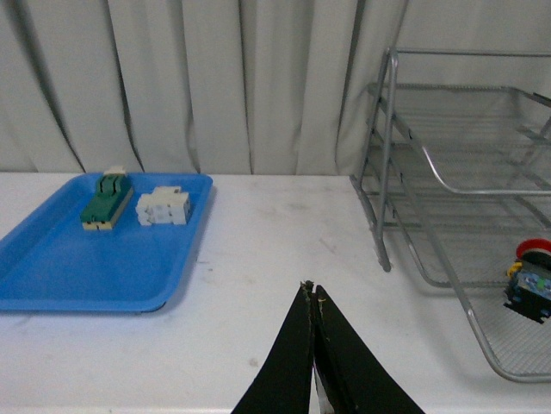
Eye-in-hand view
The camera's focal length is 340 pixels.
Question: Which is further off, the spot at pixel column 129, row 379 or the spot at pixel column 327, row 302?
Answer: spot at pixel column 129, row 379

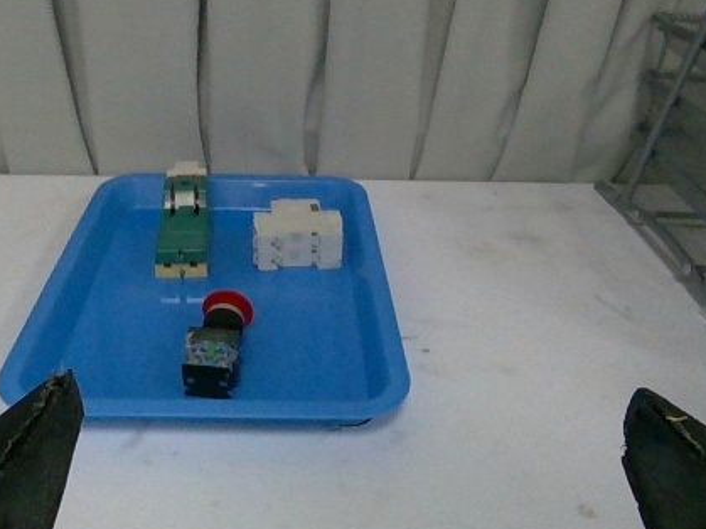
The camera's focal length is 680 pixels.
Question: Which is further off, the spot at pixel column 657, row 290 or the spot at pixel column 605, row 197?
Answer: spot at pixel column 605, row 197

